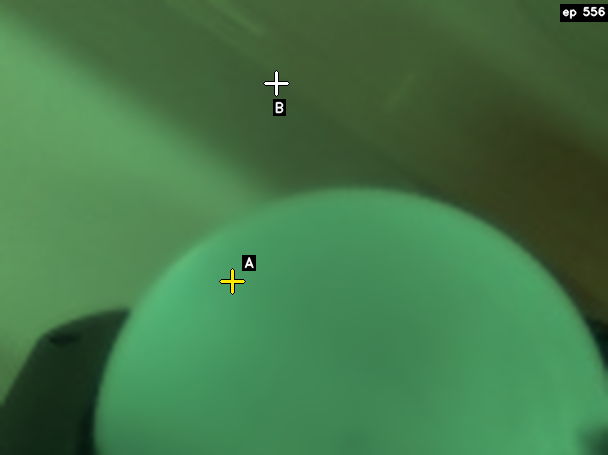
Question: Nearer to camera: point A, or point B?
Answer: point A

